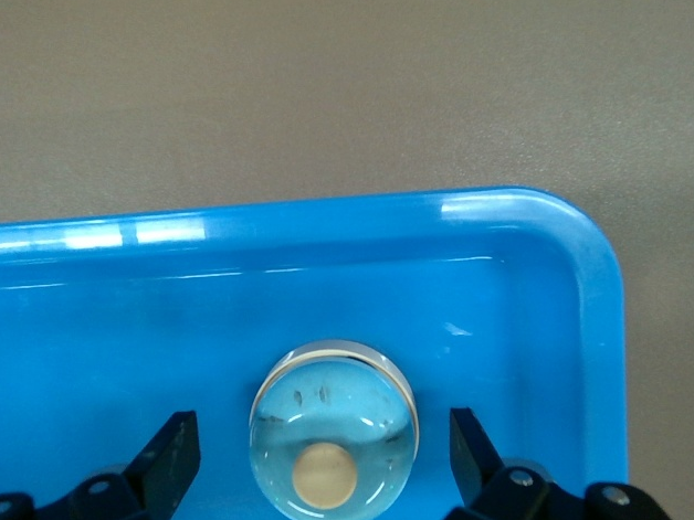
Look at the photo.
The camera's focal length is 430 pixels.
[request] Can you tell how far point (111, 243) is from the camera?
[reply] 141 mm.
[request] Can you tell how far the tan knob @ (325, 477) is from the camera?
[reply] 128 mm.
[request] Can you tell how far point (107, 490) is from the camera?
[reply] 102 mm.
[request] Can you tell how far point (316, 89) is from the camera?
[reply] 165 mm.
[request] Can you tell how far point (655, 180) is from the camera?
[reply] 159 mm.
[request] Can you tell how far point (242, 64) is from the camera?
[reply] 167 mm.
